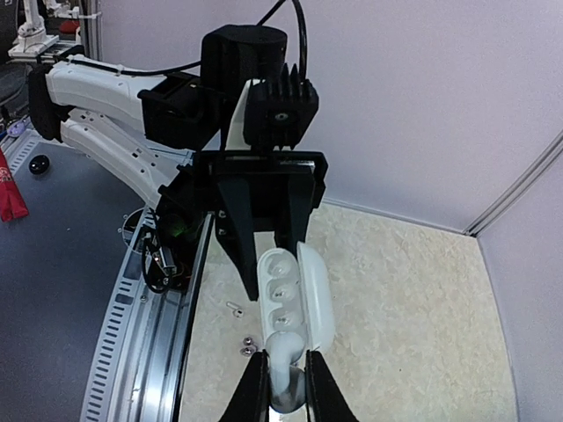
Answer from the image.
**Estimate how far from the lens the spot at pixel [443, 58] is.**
42.7 cm

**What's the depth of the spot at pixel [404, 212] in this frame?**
73.8 cm

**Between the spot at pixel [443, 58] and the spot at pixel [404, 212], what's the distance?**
41.4 cm

